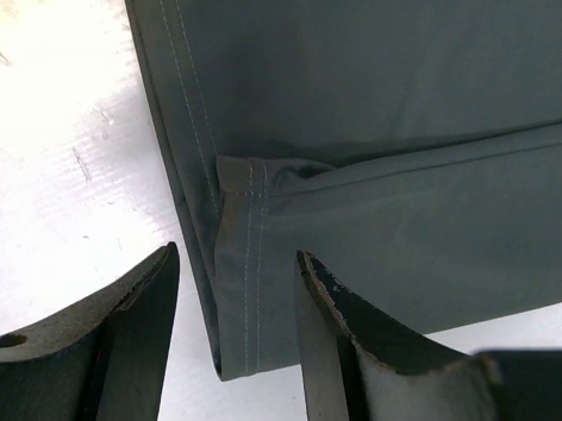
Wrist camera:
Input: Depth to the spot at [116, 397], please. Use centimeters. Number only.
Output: 8.4
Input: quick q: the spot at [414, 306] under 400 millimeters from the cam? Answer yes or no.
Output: Yes
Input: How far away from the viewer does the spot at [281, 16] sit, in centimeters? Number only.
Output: 19.8
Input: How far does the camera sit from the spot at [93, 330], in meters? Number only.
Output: 0.079
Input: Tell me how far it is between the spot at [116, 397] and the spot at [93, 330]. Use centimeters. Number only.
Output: 1.4
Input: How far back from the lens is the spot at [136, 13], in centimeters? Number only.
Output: 18.5
